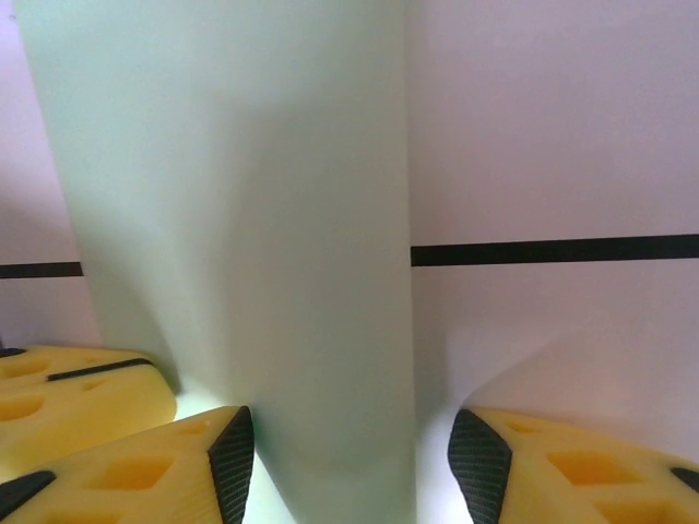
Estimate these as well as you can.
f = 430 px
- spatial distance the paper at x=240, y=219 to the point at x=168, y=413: 55 millimetres
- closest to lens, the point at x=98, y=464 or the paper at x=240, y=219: the point at x=98, y=464
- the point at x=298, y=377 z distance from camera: 96 millimetres
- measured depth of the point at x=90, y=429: 87 millimetres
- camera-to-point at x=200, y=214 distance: 93 millimetres
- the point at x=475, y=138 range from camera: 74 millimetres
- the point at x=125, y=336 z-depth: 113 millimetres
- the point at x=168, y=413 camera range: 107 millimetres
